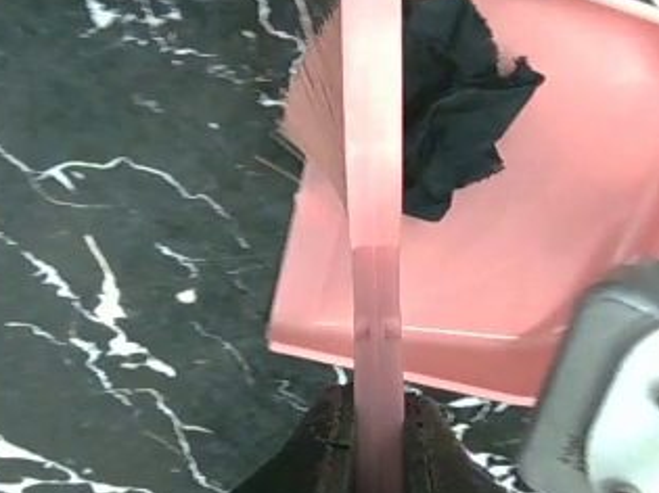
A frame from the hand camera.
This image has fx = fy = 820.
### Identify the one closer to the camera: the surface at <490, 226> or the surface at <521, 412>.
the surface at <490, 226>

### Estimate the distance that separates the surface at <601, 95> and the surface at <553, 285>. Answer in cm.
7.2 cm

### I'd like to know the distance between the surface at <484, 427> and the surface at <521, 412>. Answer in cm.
1.7 cm

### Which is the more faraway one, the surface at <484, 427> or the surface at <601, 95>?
the surface at <484, 427>

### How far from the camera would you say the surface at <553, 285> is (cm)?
29.8 cm

